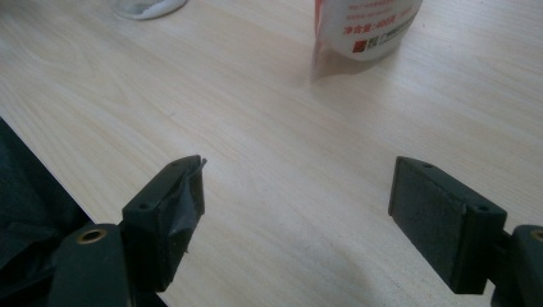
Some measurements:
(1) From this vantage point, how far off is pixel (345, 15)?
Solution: 16.0 centimetres
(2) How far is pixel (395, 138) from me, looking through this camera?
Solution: 16.7 centimetres
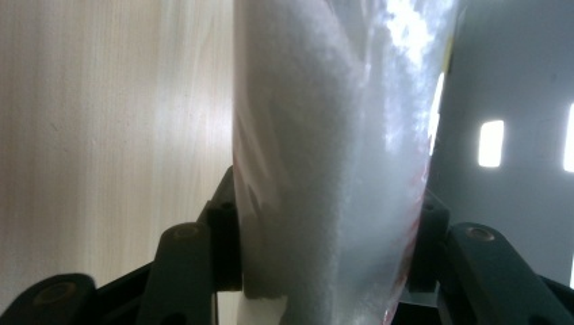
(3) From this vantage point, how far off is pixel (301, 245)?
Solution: 6.5 centimetres
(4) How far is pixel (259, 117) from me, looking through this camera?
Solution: 6.3 centimetres
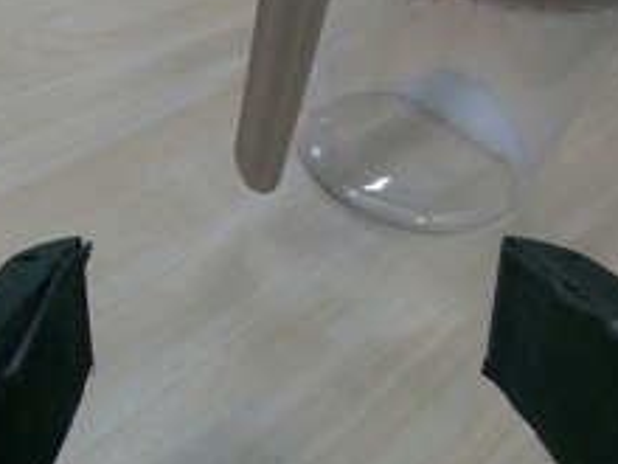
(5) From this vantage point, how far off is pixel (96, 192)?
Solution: 18.0 centimetres
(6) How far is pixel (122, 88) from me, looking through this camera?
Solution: 21.3 centimetres
